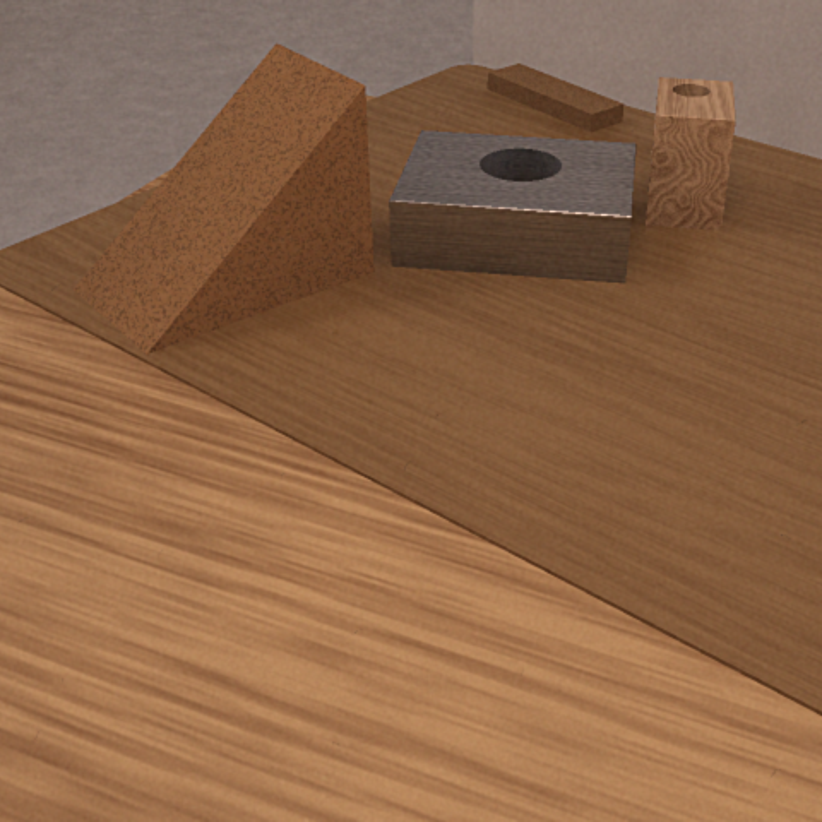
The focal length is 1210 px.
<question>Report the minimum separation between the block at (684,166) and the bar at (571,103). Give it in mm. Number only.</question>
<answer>88</answer>
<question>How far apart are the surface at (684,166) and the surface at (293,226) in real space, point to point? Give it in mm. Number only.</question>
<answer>234</answer>
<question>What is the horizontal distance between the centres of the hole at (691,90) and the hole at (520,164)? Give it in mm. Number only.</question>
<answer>112</answer>
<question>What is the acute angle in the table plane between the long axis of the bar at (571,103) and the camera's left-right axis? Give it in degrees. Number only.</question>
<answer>52</answer>
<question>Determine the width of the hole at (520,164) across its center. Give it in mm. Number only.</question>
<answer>48</answer>
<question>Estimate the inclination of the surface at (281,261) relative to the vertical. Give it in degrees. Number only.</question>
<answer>0</answer>
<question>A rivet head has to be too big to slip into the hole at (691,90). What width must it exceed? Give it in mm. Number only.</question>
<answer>23</answer>
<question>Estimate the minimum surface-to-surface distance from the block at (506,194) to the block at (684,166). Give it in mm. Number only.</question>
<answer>9</answer>
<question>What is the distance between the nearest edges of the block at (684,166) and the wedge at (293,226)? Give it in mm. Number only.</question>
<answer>171</answer>
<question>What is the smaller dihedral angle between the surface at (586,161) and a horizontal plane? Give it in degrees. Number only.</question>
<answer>0</answer>
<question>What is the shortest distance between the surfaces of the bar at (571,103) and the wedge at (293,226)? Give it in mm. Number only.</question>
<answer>238</answer>
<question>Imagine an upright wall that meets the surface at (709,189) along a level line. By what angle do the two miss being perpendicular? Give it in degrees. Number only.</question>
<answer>90</answer>
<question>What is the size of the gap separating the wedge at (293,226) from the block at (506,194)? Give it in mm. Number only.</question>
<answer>11</answer>
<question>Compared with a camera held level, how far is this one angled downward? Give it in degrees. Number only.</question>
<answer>35</answer>
